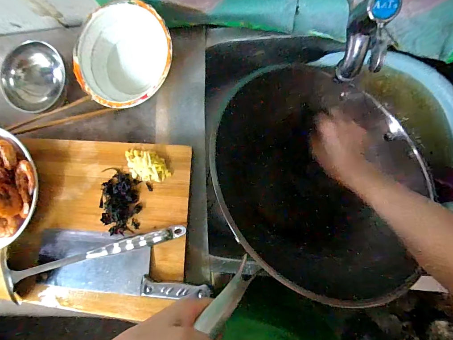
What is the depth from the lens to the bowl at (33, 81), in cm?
44.9
